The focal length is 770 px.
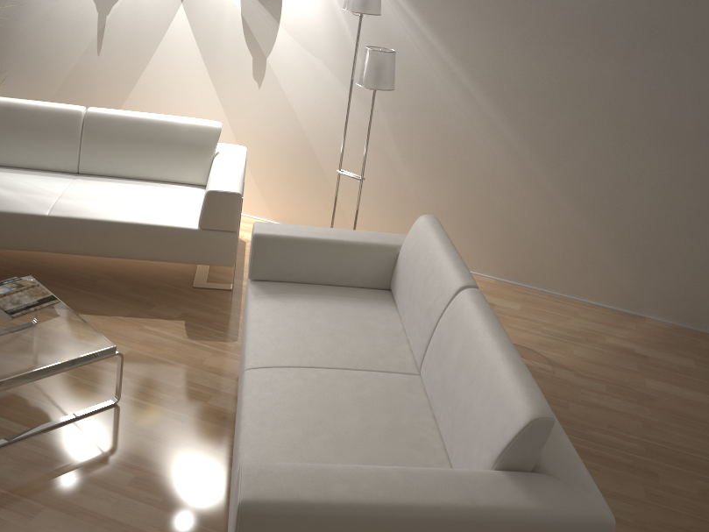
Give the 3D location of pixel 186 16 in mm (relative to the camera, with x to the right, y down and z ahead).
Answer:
(-1073, -1575, 4724)

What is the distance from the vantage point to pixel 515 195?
4.43 metres

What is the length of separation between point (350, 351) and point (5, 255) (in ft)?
7.26

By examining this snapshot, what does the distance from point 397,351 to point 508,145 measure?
1.94m

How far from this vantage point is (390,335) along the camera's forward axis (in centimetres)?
296

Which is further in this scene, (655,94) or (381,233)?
(655,94)

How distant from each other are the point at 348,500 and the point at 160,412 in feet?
4.56

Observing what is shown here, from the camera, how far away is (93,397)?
3.06 m

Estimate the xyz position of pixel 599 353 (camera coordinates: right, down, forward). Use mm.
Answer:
(1230, 434, 3942)

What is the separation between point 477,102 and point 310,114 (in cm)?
104

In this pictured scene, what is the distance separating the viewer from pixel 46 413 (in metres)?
2.93

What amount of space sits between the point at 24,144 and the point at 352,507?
10.2 feet

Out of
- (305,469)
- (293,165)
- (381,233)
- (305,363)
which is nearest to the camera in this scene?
(305,469)

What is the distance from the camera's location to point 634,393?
3.62 metres

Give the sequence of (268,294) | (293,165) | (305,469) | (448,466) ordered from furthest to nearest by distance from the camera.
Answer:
(293,165)
(268,294)
(448,466)
(305,469)

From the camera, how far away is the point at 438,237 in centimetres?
302

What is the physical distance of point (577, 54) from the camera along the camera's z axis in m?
4.05

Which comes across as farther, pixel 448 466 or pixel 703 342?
pixel 703 342

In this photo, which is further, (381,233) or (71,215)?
(71,215)

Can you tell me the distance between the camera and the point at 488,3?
4.11m

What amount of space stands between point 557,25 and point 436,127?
2.97 feet

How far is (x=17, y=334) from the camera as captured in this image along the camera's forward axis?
2910mm

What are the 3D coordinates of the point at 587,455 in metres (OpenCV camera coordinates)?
(0.92, 0.73, 3.14)
